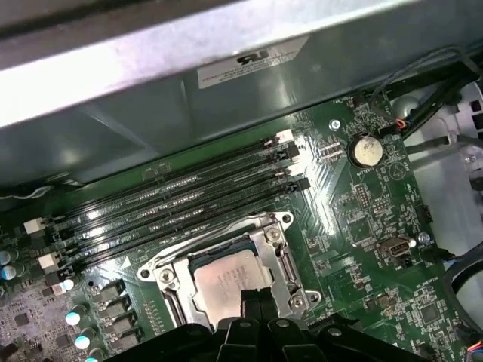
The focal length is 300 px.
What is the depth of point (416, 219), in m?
0.21
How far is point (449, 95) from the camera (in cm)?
21.3
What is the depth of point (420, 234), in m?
0.21
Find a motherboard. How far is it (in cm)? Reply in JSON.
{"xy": [300, 205], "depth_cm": 19.5}
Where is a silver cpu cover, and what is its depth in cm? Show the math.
Position in the image: (201, 280)
Endpoints: (167, 304), (293, 260)
Span in pixels = √((293 - 167)² + (304 - 260)²) = 133 px
Actual span ≈ 8.2 cm
Depth = focal length × actual span / span in pixels = 300 × 8.2 / 133 = 18.5 cm
